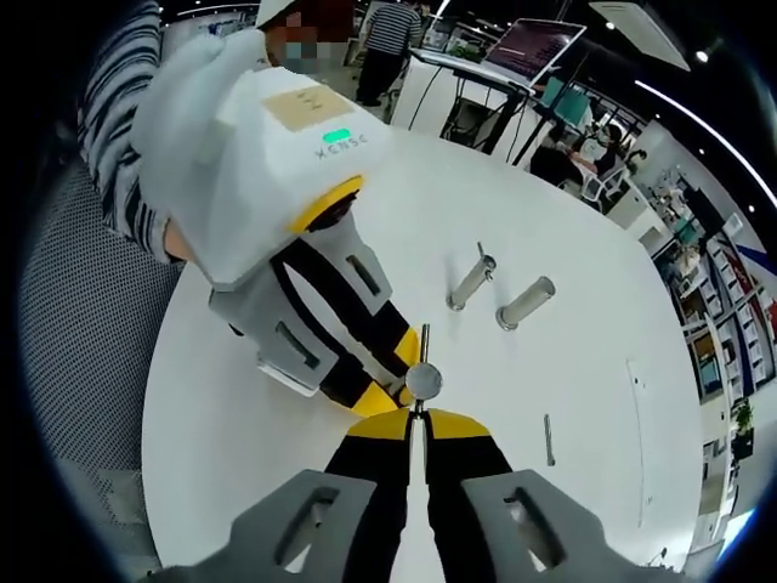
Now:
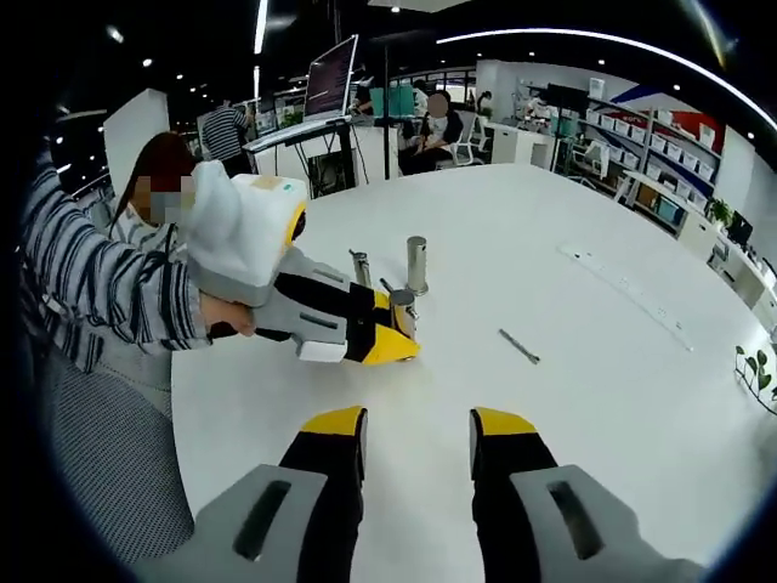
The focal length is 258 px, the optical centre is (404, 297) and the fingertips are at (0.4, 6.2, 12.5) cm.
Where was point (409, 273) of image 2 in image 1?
[513, 305]
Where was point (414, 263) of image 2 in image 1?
[526, 302]
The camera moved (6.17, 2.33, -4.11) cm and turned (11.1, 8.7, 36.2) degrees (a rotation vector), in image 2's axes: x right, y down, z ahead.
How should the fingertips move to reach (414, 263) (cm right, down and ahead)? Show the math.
Match in image 1: (526, 302)
Lens distortion: too large to triangulate
Depth by eye ~ 26.1 cm
Right of the camera = (x - centre x) * depth / focal length = (414 - 404) * 26.1 / 258 = 1.0 cm
Down from the camera = (y - centre y) * depth / focal length = (263 - 297) * 26.1 / 258 = -3.4 cm
Offset = (right, down, depth) - fingertips = (1.0, -3.4, 26.1) - (0.4, 6.2, 12.5) = (0.6, -9.6, 13.6) cm
Between the fingers? no
